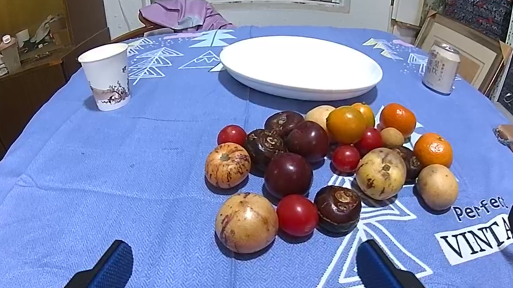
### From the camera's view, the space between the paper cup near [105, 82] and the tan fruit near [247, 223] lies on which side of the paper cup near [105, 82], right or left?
right

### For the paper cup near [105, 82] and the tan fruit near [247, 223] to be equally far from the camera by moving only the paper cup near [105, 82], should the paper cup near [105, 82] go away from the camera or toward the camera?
toward the camera

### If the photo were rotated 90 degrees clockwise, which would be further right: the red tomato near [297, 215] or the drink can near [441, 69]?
the drink can

